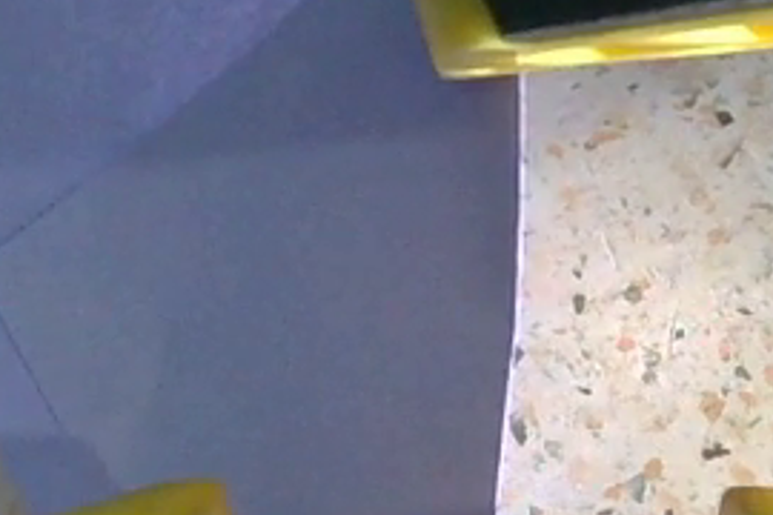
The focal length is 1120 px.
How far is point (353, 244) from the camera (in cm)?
13.5
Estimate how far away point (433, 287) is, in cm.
13.3
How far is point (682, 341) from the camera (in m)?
0.130
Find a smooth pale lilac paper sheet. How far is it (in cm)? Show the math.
Pixel: (267, 310)
Opposite edges: (44, 377), (505, 377)
Span in the image = 505 − 44 = 461 px
Actual span ≈ 5.3 cm
Depth = focal length × actual span / span in the image = 1120 × 5.3 / 461 = 12.9 cm
